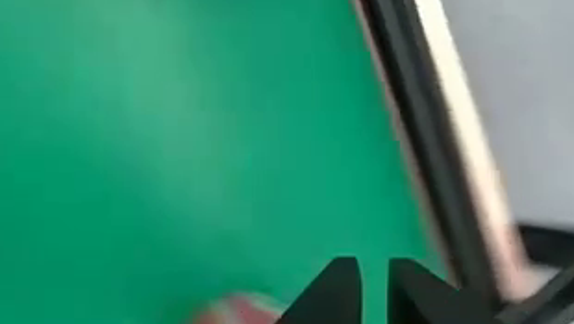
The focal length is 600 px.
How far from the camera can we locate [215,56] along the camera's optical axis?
28.8 centimetres

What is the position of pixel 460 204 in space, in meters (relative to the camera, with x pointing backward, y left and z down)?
(-0.306, -0.089, 0.022)

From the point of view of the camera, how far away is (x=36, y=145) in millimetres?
266

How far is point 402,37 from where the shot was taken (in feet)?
0.989

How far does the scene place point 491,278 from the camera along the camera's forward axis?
30.5 cm

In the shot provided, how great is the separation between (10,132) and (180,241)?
0.285 ft

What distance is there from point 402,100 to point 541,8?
4.137ft

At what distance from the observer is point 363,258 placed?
302 millimetres

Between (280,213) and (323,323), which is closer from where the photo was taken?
(323,323)

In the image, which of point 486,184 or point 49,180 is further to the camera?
point 486,184

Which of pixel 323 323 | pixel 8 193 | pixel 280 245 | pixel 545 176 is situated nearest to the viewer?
pixel 323 323

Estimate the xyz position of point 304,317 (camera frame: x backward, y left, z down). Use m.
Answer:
(-0.078, -0.002, 0.020)

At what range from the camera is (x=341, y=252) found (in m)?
0.299

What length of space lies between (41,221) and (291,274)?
116mm

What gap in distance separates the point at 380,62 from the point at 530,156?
3.900ft

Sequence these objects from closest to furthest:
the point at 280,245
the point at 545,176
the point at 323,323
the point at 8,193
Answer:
the point at 323,323, the point at 8,193, the point at 280,245, the point at 545,176

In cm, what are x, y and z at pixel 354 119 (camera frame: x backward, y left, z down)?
(-30.4, -3.5, -2.1)

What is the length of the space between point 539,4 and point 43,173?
138.1 cm

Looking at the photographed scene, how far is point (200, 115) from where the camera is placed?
0.285 metres

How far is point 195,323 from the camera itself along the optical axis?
0.917 ft

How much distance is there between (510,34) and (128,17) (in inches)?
49.59

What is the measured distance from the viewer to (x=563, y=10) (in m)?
1.416

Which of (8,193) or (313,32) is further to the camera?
(313,32)
